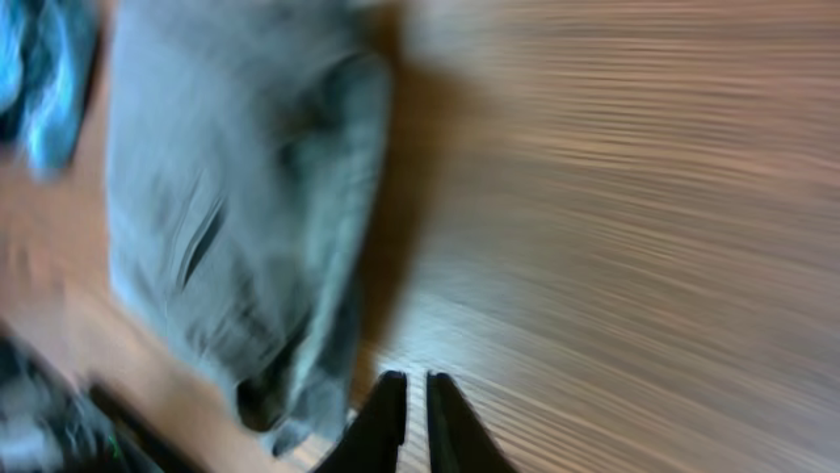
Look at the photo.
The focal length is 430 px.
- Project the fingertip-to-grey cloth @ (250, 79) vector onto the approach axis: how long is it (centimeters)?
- 18.1 centimetres
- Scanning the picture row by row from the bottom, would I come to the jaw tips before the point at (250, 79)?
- yes
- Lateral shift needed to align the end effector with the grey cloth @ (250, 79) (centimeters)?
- 9.5 centimetres left
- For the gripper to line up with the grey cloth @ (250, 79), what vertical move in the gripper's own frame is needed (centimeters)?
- 5.2 centimetres up
